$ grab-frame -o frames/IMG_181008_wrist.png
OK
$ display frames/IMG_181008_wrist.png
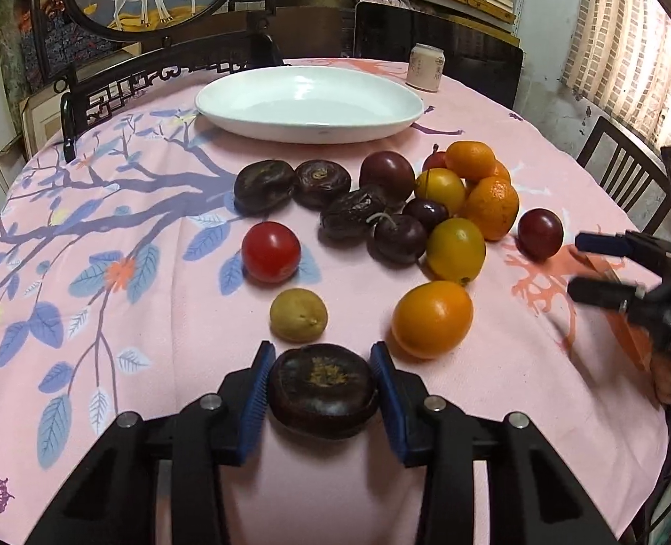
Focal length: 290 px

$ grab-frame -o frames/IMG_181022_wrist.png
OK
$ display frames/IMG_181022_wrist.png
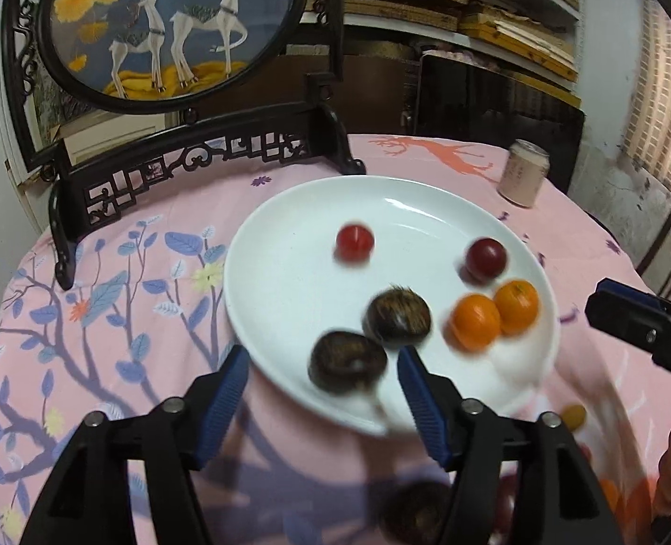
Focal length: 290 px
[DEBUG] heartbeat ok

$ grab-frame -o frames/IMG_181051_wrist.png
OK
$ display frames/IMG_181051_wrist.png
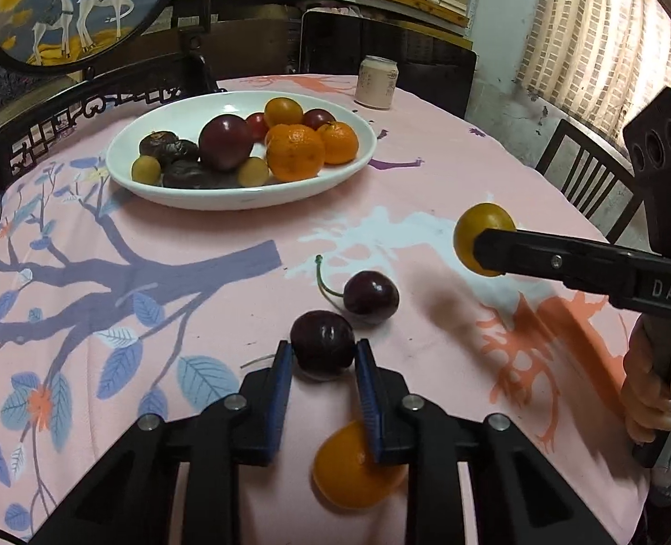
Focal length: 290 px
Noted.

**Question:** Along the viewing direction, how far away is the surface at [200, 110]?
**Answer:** approx. 0.282 meters

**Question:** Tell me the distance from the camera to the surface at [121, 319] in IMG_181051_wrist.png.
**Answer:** approx. 0.125 meters

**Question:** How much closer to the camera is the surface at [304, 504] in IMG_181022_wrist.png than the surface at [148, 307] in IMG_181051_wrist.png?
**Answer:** 0.022 meters

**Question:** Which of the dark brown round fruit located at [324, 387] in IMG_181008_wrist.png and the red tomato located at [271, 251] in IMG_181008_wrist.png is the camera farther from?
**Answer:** the red tomato

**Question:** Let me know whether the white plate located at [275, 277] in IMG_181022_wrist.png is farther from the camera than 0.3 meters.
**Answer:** no

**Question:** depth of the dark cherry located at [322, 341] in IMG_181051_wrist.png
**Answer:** approx. 0.116 meters

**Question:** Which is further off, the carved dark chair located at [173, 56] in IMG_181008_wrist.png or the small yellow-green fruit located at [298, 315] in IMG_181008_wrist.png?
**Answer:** the carved dark chair

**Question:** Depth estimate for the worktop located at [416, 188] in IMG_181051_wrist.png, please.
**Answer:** approx. 0.257 meters

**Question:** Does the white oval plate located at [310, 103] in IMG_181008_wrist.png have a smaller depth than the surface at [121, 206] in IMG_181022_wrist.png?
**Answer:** no

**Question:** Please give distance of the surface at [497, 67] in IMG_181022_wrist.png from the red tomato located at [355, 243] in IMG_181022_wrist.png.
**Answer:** approx. 1.365 meters

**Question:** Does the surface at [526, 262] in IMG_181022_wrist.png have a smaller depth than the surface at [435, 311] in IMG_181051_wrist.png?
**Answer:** no

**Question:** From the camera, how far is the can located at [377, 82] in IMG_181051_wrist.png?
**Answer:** approx. 0.393 meters

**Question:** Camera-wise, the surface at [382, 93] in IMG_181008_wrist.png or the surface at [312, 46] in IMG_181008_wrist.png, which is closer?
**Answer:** the surface at [382, 93] in IMG_181008_wrist.png

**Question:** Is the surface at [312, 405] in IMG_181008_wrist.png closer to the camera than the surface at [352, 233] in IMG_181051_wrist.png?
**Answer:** yes

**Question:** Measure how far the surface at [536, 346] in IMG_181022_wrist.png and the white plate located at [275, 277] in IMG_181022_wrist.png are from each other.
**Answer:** approx. 0.198 meters

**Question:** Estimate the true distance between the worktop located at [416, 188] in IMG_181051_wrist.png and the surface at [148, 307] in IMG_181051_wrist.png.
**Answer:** approx. 0.238 meters

